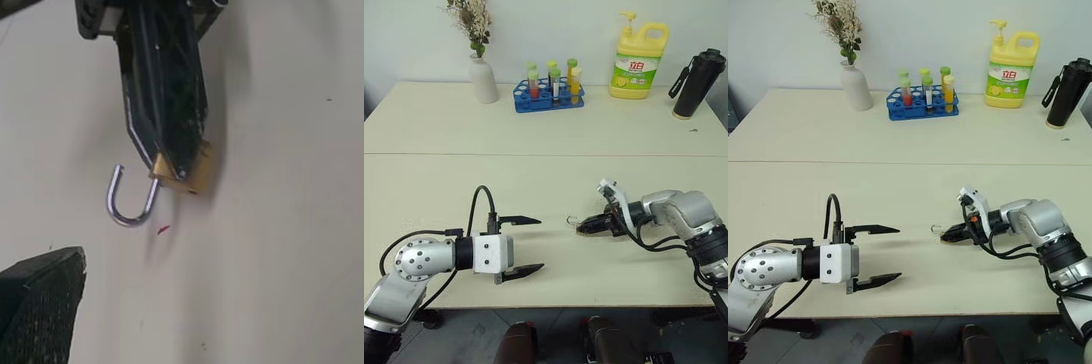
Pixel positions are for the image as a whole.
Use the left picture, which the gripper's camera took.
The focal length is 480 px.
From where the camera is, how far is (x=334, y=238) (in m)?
0.163

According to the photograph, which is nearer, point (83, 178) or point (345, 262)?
point (345, 262)

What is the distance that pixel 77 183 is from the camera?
25.6 cm

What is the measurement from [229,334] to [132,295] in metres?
0.050

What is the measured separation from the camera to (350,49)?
0.687ft

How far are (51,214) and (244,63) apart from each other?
127 mm

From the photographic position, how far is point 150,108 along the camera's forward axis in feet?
0.588

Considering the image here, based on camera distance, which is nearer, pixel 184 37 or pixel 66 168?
pixel 184 37

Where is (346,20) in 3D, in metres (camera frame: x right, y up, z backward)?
(0.077, 0.075, -0.220)

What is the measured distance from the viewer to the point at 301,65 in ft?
0.717

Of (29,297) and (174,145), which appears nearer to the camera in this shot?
(29,297)

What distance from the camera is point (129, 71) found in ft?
0.638

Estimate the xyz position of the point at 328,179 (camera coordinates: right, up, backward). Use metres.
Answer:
(0.056, 0.001, -0.177)

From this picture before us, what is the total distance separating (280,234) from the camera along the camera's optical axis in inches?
6.89

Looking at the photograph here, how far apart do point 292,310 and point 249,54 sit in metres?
0.137

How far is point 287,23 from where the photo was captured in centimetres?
23.9

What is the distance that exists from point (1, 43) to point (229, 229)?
34.4cm
